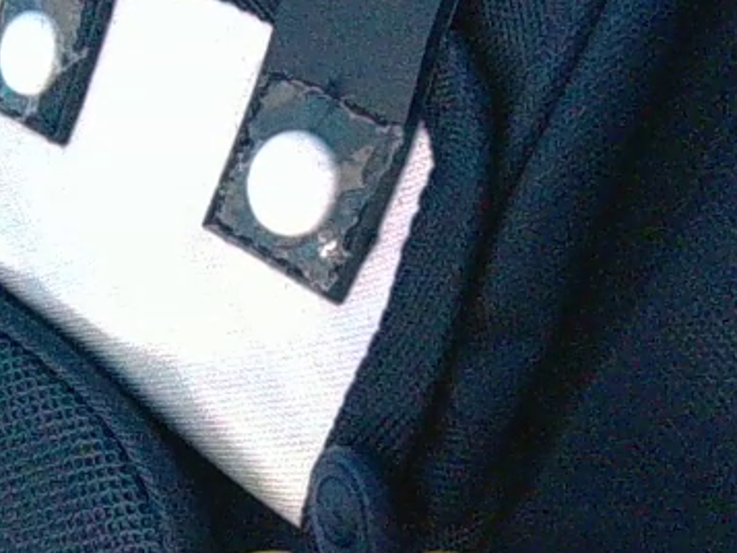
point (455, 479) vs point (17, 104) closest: Point (455, 479).
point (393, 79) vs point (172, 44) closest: Point (393, 79).
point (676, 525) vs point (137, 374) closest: Point (676, 525).
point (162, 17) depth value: 0.123 meters.
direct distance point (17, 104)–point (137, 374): 0.054 meters.
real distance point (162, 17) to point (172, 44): 0.005 meters.
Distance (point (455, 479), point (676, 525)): 0.025 meters.
